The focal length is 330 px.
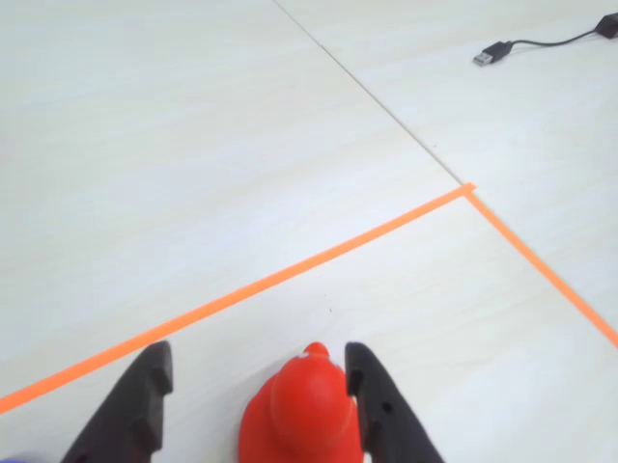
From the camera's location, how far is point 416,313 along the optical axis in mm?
236

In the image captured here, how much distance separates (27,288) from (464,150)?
0.392m

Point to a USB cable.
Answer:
(491, 52)

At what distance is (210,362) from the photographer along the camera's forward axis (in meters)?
0.206

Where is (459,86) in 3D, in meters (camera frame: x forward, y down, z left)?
(0.403, -0.200, -0.212)

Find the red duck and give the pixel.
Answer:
[304,410]

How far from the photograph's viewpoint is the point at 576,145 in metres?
0.361

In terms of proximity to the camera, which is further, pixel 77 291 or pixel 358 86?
pixel 358 86

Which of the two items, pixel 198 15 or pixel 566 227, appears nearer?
pixel 566 227

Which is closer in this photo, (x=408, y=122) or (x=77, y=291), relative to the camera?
(x=77, y=291)

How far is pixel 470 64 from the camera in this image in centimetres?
43.4

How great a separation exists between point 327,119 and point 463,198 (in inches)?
6.07

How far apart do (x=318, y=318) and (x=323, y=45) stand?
37.3 centimetres

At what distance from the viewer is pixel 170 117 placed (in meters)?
0.332

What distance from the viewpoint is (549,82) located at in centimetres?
43.0

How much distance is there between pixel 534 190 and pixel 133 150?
0.371m

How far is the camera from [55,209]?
261mm

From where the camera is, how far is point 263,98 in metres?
0.361

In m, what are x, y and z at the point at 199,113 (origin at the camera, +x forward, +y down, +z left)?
(0.339, -0.141, 0.083)
